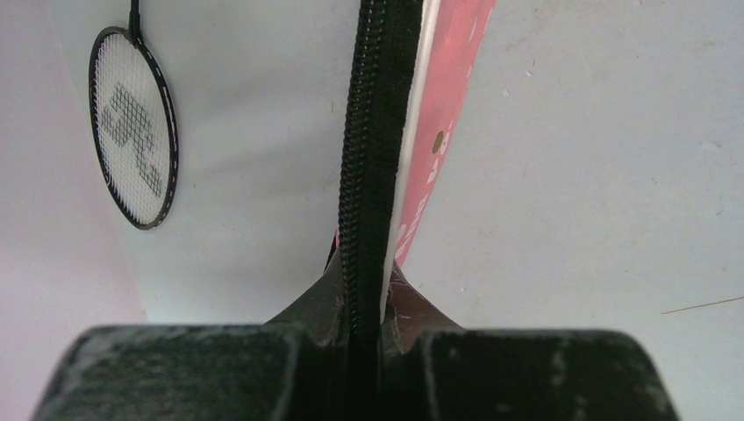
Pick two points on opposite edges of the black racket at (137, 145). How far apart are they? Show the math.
Real size: about 22.6 cm
Edges: (114, 26), (154, 225)
Size in pixels = sqrt((154 - 114)^2 + (225 - 26)^2) = 203 px
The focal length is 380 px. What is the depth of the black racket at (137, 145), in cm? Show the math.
Distance = focal length * real size / size in pixels = 380 * 22.6 / 203 = 42.3 cm
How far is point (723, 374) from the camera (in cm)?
16.5
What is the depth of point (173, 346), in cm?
3.3
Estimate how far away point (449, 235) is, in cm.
22.9
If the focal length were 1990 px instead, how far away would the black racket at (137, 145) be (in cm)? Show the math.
Distance = focal length * real size / size in pixels = 1990 * 22.6 / 203 = 221.5 cm
